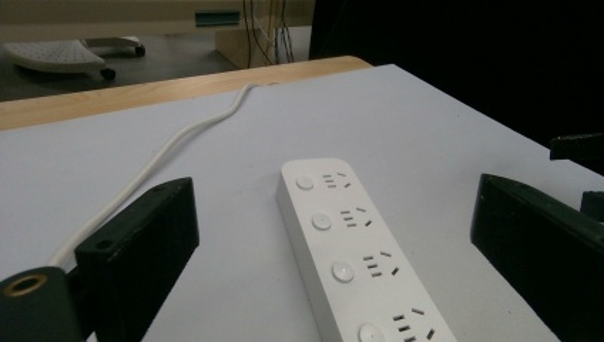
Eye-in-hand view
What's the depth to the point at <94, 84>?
1438 millimeters.
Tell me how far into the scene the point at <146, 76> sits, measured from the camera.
1557 millimeters.
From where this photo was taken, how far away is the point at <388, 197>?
302 millimeters.
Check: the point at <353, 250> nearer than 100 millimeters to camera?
No.
